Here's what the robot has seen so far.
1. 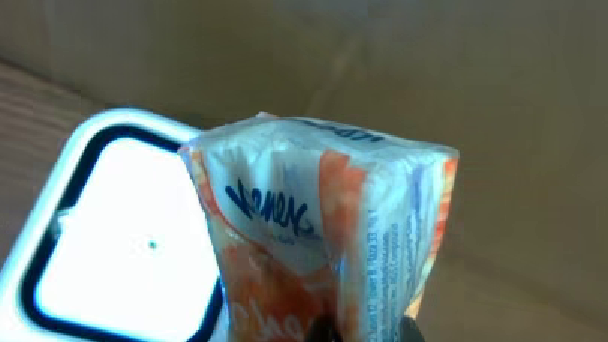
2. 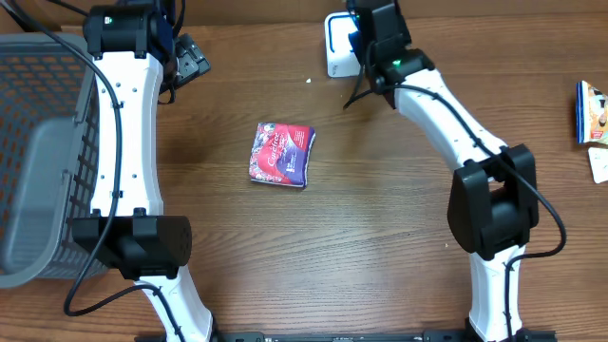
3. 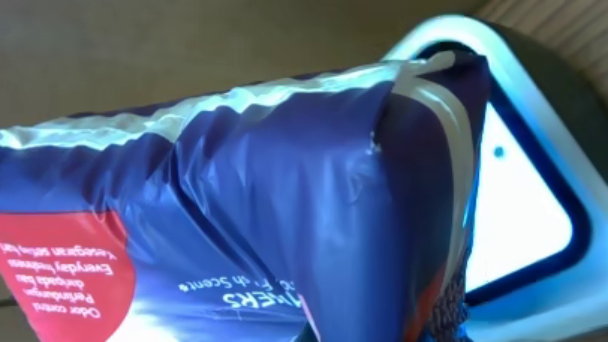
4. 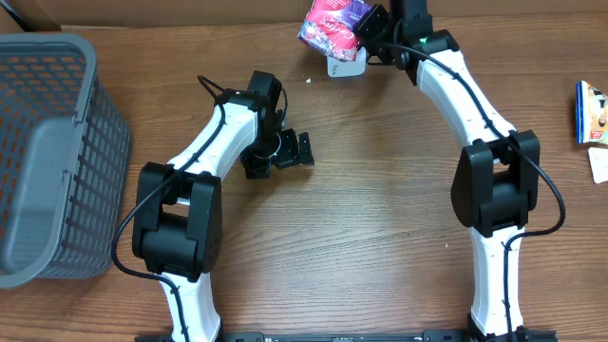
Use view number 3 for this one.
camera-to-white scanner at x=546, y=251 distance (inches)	6
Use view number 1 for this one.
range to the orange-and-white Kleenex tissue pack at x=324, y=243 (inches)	4
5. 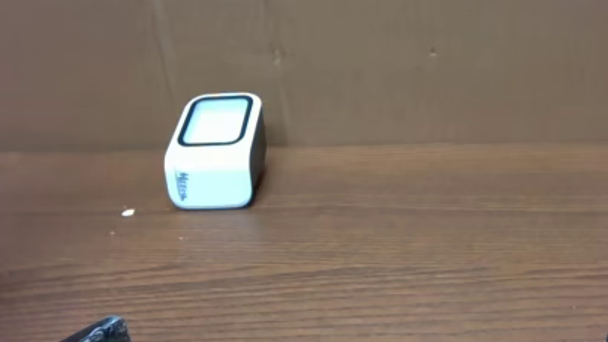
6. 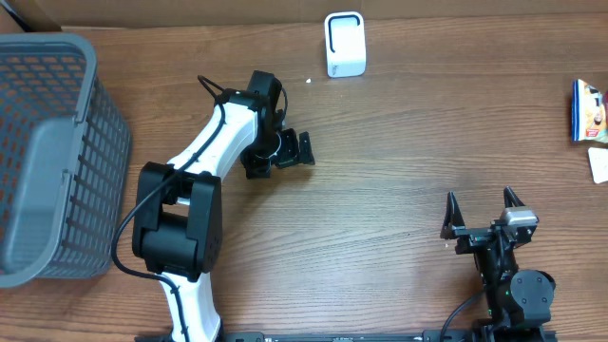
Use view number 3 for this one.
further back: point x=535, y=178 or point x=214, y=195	point x=535, y=178
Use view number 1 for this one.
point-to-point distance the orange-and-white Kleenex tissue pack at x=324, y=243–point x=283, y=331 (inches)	1
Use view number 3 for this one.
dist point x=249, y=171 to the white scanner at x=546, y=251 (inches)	4
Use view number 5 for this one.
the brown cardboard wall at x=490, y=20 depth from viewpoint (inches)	21
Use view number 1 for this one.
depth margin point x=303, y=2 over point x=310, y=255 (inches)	5
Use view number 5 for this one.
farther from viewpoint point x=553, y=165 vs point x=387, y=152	point x=387, y=152
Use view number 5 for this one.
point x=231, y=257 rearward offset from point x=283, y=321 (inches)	3
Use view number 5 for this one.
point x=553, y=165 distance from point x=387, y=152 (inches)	8
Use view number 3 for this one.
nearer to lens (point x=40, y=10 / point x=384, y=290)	point x=384, y=290
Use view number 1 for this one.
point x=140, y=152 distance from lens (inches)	8
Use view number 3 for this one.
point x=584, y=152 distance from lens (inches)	5
